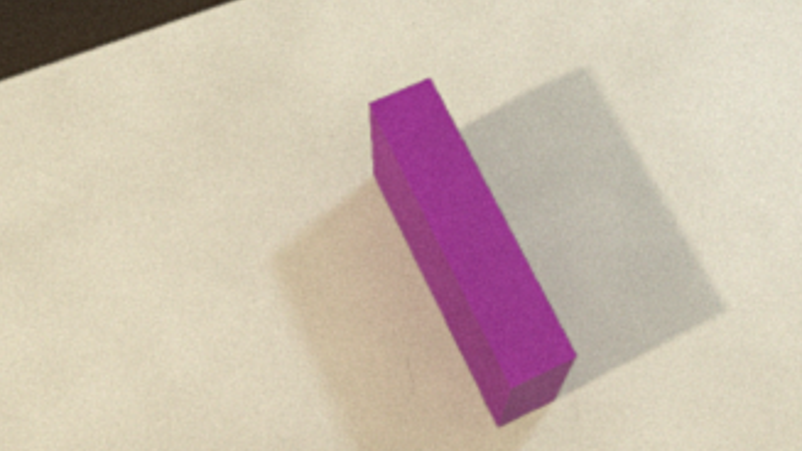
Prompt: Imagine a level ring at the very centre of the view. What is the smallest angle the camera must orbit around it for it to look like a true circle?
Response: Approx. 19 degrees

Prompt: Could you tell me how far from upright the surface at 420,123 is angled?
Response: Approx. 90 degrees

